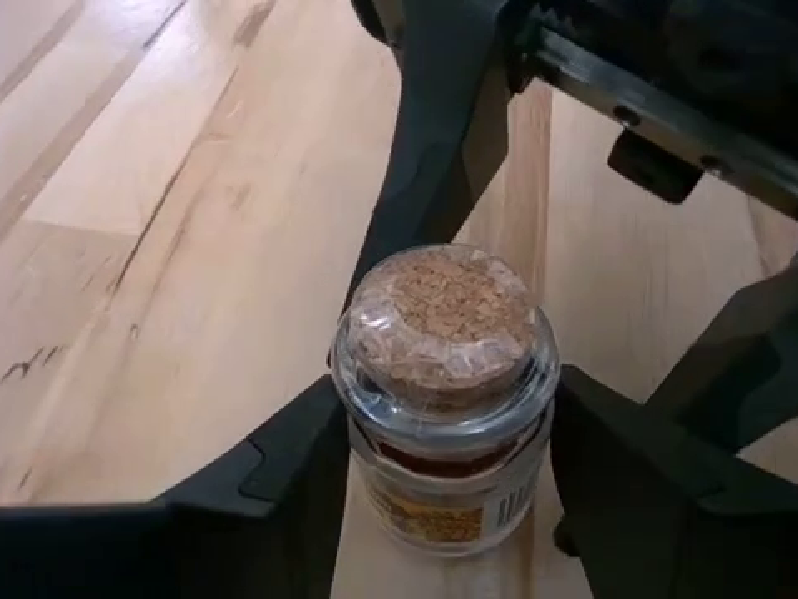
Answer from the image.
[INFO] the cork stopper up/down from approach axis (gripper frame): up: 2.4 centimetres
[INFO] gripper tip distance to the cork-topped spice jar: 3.2 centimetres
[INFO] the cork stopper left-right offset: left: 0.4 centimetres
